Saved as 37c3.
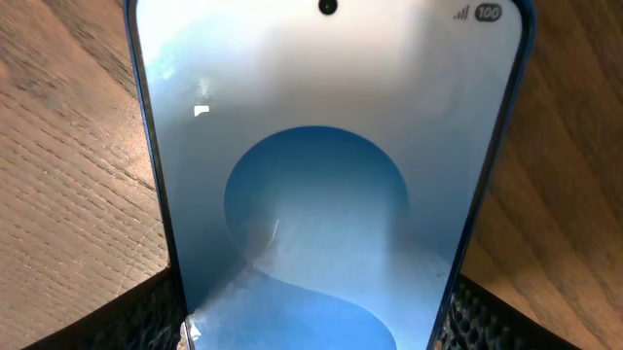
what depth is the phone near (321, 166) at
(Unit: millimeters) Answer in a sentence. I'd estimate 73 millimetres.
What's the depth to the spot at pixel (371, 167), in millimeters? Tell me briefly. Depth: 73 millimetres.
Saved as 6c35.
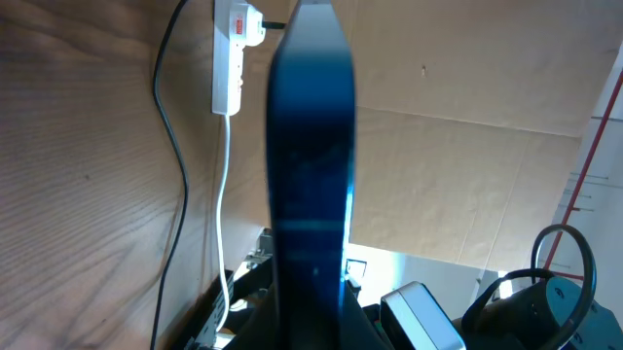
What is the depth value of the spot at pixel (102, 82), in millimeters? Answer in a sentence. That's 252 millimetres.
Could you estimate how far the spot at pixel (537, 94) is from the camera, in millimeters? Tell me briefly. Approximately 771 millimetres.
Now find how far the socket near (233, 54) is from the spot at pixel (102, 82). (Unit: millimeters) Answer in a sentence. It comes to 221 millimetres.
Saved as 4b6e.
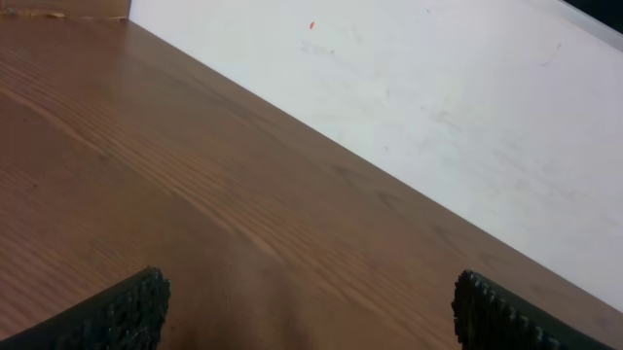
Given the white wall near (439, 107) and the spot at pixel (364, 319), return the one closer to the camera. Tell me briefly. Should be the spot at pixel (364, 319).
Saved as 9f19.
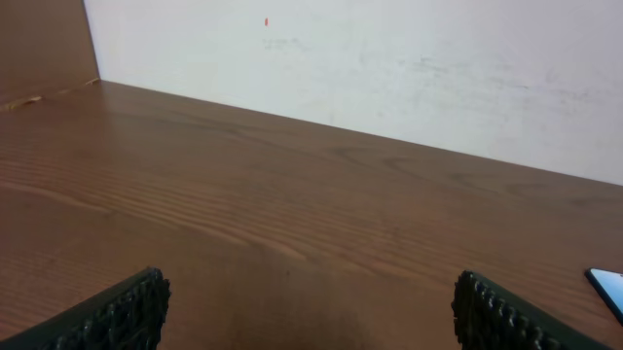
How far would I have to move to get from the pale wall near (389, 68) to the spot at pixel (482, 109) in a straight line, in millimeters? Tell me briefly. Estimated: 180 millimetres.
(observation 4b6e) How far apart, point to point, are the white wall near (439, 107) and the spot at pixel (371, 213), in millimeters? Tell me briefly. 234 millimetres
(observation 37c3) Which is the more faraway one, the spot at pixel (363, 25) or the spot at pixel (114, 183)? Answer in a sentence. The spot at pixel (114, 183) is the more distant one.
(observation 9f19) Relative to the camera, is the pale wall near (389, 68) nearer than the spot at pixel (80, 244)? No
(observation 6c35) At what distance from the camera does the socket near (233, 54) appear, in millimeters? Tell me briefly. Approximately 442 millimetres.
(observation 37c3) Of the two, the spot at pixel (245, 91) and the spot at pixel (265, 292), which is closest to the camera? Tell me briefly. the spot at pixel (245, 91)
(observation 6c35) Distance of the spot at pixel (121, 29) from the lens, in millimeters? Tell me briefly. Somewhere near 264 millimetres.
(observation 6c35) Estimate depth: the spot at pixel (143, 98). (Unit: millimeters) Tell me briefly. 305 millimetres, roughly.
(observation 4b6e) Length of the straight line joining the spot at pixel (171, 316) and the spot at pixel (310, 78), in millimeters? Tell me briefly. Just about 467 millimetres.
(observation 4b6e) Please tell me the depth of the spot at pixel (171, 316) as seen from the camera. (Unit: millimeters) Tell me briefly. About 231 millimetres.
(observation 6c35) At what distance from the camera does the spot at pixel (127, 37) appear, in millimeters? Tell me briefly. Roughly 272 millimetres from the viewpoint.
